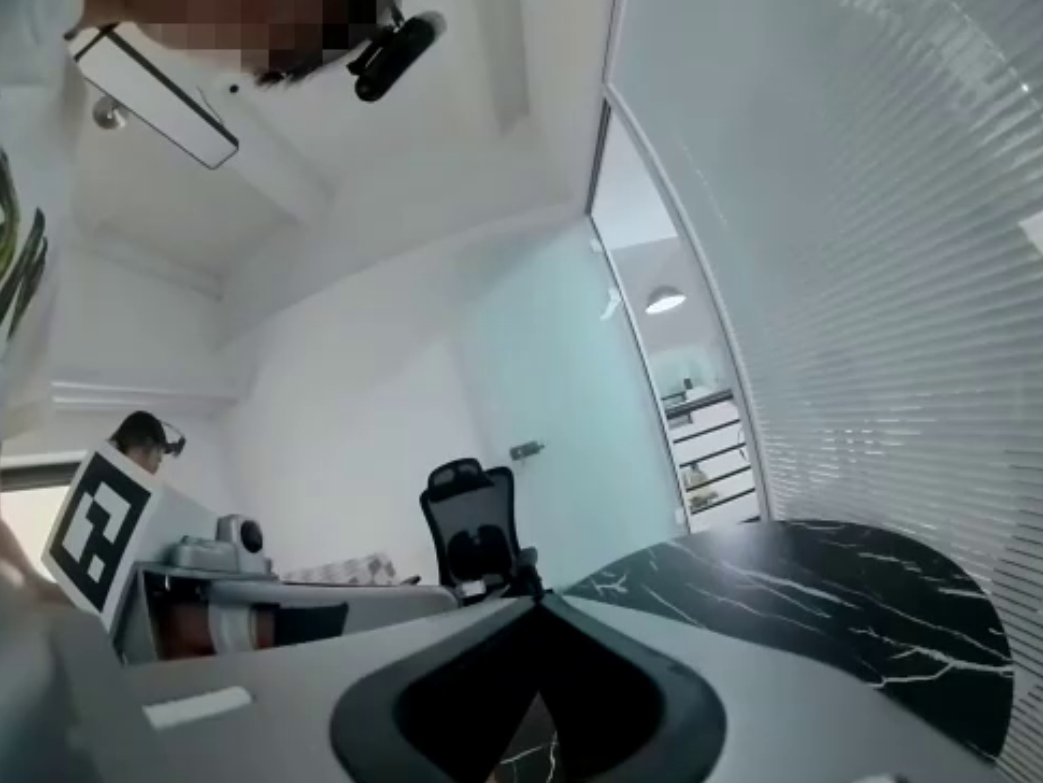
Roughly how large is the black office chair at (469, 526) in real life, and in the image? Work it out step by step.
True size ≈ 62.4 cm
Endpoints: (463, 459), (475, 581)
Apparent size = √((475 − 463)² + (581 − 459)²) = 123 px
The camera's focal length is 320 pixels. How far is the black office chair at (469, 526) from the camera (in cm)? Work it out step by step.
Depth = focal length × true size ÷ apparent size = 320 × 62.4 ÷ 123 = 162.3 cm
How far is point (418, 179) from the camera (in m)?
1.837
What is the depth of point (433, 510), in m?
1.631
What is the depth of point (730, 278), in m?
0.819
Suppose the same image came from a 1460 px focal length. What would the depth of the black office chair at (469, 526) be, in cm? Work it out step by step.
Depth = focal length × true size ÷ apparent size = 1460 × 62.4 ÷ 123 = 740.7 cm
